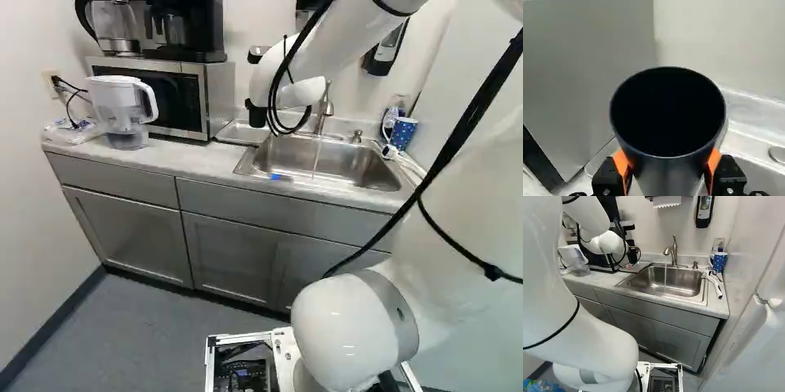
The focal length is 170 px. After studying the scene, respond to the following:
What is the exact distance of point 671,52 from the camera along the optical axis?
50.6cm

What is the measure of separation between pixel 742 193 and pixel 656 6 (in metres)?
0.47

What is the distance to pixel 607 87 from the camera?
0.33 m

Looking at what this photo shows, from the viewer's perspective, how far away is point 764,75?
0.40 m

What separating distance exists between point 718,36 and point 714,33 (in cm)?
1.3

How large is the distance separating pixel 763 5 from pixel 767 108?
23.0cm

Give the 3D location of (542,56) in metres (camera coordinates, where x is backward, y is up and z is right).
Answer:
(-0.223, 0.050, -0.135)

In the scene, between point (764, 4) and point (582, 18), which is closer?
point (582, 18)

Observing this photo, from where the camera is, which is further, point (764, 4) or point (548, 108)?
point (764, 4)

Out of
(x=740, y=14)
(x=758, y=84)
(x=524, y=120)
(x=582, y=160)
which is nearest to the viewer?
(x=524, y=120)

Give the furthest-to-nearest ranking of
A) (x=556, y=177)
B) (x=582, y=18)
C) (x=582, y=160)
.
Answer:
(x=582, y=160), (x=556, y=177), (x=582, y=18)

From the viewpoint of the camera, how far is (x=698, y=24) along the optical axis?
43.2 cm

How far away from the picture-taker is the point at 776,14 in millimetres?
342

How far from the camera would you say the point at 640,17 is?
1.217ft

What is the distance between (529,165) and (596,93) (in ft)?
0.48

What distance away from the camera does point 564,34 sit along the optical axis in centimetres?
24.0

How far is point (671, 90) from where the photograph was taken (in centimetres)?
16.1

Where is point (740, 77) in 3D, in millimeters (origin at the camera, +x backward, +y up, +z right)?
(-431, 52, 226)

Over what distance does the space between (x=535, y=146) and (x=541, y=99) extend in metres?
0.07

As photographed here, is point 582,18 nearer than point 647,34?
Yes

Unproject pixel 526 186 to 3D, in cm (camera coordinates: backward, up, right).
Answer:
(-33.7, -18.0, -25.9)

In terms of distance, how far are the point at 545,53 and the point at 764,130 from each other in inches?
19.31

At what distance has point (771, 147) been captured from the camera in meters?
0.37
